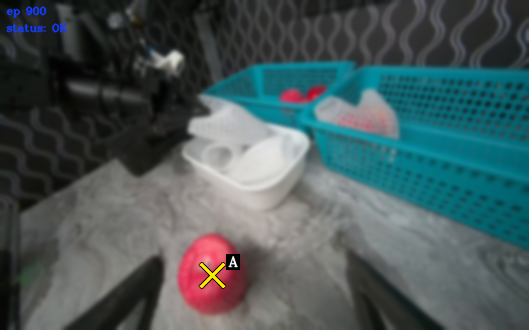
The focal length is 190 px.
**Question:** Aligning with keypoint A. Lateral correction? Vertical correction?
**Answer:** 4.6 cm to the left; 9.1 cm down.

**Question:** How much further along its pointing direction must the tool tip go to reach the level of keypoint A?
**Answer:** About 5.6 cm.

